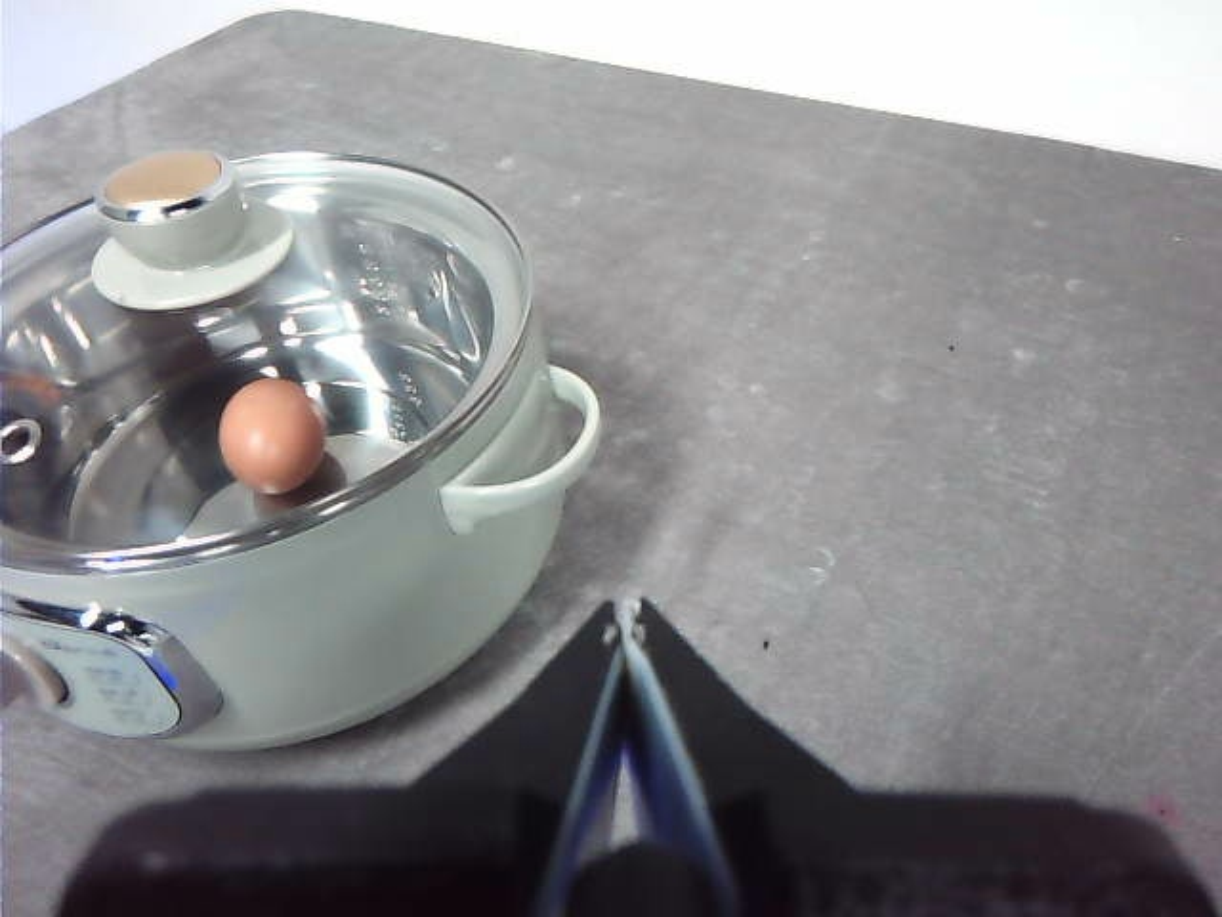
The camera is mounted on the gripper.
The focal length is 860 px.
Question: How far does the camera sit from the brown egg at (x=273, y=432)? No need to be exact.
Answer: Around 14 inches.

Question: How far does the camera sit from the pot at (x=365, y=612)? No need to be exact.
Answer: Around 12 inches.

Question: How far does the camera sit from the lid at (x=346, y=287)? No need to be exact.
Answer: Around 16 inches.

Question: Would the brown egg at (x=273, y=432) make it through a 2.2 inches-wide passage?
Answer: Yes.

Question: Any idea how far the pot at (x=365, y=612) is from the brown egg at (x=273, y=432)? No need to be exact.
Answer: Around 4 inches.

